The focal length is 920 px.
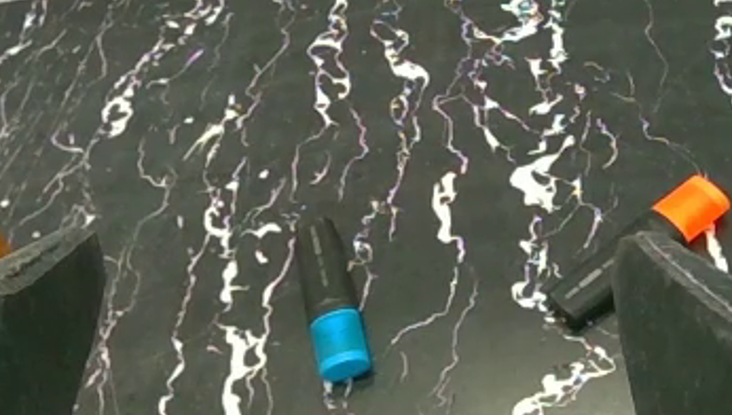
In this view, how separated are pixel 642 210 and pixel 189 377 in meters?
0.26

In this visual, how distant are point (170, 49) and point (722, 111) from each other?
1.343ft

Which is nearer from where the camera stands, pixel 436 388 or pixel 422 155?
pixel 436 388

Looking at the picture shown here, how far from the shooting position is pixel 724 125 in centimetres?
51.4

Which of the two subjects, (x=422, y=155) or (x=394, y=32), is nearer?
(x=422, y=155)

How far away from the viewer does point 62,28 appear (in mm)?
768

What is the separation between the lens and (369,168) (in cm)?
56.6

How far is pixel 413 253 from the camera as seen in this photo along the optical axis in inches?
20.23

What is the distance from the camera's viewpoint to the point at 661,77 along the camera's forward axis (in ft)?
1.81

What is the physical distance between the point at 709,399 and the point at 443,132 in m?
0.47

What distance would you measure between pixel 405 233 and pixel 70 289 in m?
0.39

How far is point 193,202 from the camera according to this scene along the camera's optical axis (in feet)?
1.93

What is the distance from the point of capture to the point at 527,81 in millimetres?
582

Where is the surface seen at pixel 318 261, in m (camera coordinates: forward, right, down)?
(0.509, -0.025, 0.029)

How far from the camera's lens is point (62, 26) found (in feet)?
2.53

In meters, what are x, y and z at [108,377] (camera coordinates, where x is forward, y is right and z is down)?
(0.512, -0.139, 0.092)

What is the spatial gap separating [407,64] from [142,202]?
0.20m

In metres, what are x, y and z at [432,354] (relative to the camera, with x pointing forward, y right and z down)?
(0.468, 0.034, 0.073)

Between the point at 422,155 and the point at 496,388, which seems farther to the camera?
the point at 422,155

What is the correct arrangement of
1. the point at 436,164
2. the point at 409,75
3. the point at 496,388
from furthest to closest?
the point at 409,75 > the point at 436,164 > the point at 496,388

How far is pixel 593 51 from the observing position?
583 mm

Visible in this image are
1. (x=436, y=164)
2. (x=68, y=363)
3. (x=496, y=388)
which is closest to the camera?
(x=68, y=363)

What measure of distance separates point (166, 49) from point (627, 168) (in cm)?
37.4
